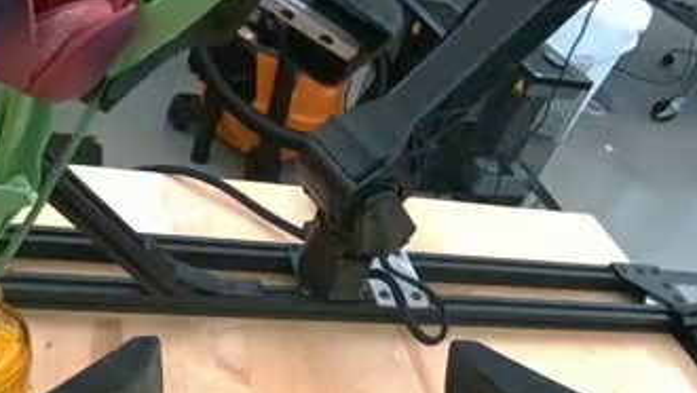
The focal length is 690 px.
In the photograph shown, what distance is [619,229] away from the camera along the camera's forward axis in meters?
2.656

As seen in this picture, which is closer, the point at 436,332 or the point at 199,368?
the point at 199,368

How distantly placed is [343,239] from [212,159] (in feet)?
5.569

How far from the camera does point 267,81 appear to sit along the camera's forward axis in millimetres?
2005

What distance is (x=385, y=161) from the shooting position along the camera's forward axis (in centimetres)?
49.3

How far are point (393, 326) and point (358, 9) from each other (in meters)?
0.352

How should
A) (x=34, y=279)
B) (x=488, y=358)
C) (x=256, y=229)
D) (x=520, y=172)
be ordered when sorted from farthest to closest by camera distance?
1. (x=520, y=172)
2. (x=256, y=229)
3. (x=34, y=279)
4. (x=488, y=358)

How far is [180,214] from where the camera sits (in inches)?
24.09

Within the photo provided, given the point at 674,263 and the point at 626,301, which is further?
the point at 674,263

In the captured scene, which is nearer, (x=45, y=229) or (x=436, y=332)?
(x=45, y=229)

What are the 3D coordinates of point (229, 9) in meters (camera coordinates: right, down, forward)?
(-0.047, -0.073, 0.268)

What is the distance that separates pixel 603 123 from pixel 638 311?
290.8cm

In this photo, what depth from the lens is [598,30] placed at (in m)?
2.685

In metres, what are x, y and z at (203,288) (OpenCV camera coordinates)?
(-0.113, 0.071, 0.517)

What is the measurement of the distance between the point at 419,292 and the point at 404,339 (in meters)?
0.043

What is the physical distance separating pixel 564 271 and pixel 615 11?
229.8 centimetres

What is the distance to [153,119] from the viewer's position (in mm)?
2291

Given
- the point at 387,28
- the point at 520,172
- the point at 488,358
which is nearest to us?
the point at 488,358

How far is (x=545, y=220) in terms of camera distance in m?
0.806

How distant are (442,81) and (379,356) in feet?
0.728

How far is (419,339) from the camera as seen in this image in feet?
1.920

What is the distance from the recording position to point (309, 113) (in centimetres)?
205.1

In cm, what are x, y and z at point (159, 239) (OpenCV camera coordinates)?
(-15.7, 3.6, 55.0)
